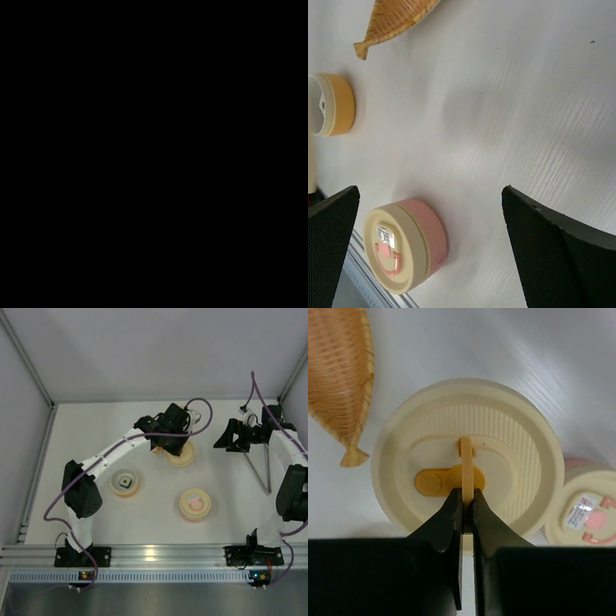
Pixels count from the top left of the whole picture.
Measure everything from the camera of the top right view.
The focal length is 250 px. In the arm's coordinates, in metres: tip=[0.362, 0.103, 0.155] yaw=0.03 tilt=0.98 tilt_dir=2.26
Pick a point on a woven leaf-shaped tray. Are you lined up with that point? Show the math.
Woven leaf-shaped tray: pixel (396, 19)
Where the gripper would land if it went straight down: (524, 160)
Gap right in the image ≈ -0.170 m
Gap up in the image ≈ 0.167 m
Image right, in the arm's axes = (cos(yaw), sin(yaw)) = (cos(0.03), sin(0.03)) = (1.000, 0.030)
Image up, in the arm's axes = (-sin(yaw), cos(yaw)) = (-0.030, 1.000)
Move = gap right · image right + gap up · image up = -0.170 · (1.000, 0.030) + 0.167 · (-0.030, 1.000) = (-0.175, 0.162) m
Goal = tip + move = (0.362, 0.103) + (-0.175, 0.162) = (0.187, 0.265) m
Length of the move = √((-0.175)² + 0.162²) = 0.238 m
Lined up (within 0.02 m)? 0.238 ≥ 0.02, so no
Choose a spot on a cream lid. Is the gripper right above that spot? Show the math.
Cream lid: pixel (406, 247)
Where the gripper would land if it went straight down: (524, 160)
Gap right in the image ≈ -0.118 m
Gap up in the image ≈ -0.116 m
Image right, in the arm's axes = (cos(yaw), sin(yaw)) = (cos(0.03), sin(0.03)) = (1.000, 0.030)
Image up, in the arm's axes = (-sin(yaw), cos(yaw)) = (-0.030, 1.000)
Move = gap right · image right + gap up · image up = -0.118 · (1.000, 0.030) + (-0.116) · (-0.030, 1.000) = (-0.115, -0.120) m
Goal = tip + move = (0.362, 0.103) + (-0.115, -0.120) = (0.247, -0.017) m
Length of the move = √((-0.115)² + (-0.120)²) = 0.166 m
Lined up (within 0.02 m)? 0.166 ≥ 0.02, so no
